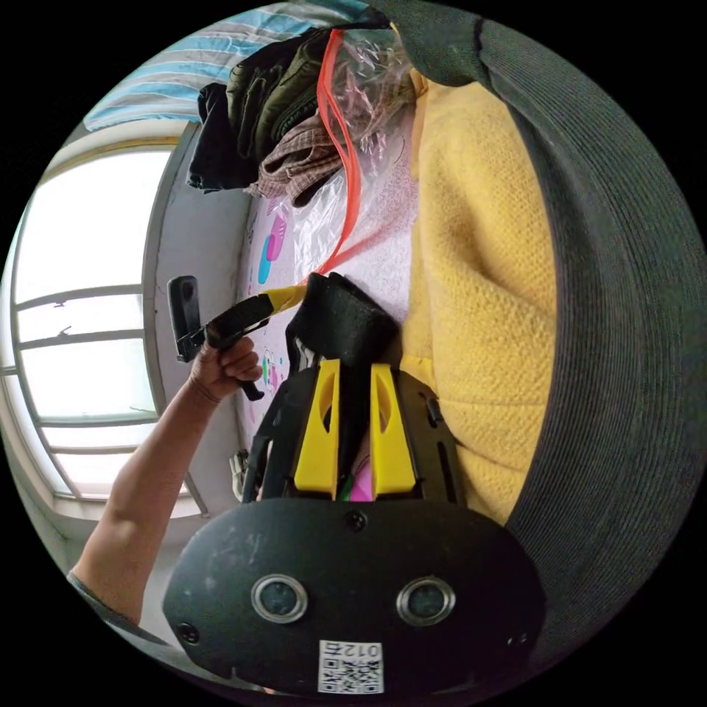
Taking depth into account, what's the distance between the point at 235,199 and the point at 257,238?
18.4 inches.
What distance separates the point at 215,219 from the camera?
30.3 inches.
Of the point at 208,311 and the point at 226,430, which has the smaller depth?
The point at 208,311.
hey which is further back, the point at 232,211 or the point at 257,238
The point at 232,211.
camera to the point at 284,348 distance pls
16.8 inches.
